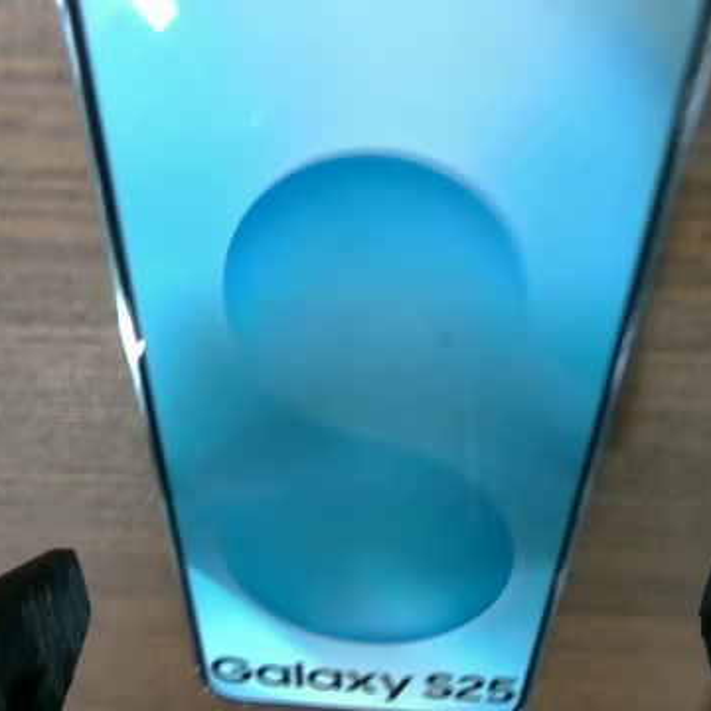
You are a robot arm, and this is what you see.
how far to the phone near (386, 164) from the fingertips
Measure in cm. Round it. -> about 6 cm
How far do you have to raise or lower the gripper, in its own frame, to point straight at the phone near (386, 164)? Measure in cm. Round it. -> up by 6 cm
